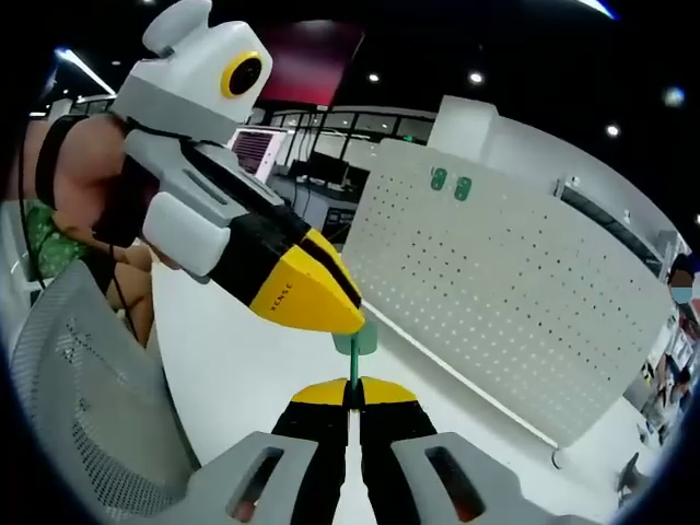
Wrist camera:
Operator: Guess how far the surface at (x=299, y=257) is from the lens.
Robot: 88 millimeters
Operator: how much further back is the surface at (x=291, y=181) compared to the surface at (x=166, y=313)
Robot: 2295 millimeters
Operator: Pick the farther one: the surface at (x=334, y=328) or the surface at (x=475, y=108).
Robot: the surface at (x=475, y=108)
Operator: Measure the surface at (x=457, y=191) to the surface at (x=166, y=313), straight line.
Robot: 538 millimeters
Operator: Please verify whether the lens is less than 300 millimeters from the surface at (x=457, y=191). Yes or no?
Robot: no
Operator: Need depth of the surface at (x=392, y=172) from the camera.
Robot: 453 millimeters
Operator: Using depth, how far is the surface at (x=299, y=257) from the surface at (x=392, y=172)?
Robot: 430 millimeters
